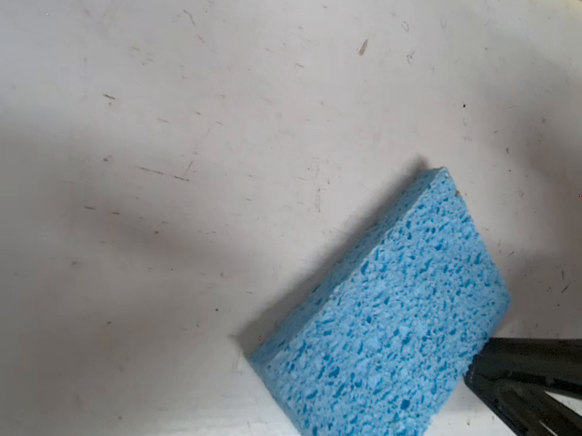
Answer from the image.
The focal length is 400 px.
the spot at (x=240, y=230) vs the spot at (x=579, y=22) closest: the spot at (x=240, y=230)
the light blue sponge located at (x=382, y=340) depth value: 16.1cm
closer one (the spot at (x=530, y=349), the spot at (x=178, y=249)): the spot at (x=178, y=249)
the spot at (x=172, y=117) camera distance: 13.8cm
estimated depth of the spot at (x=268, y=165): 15.5cm
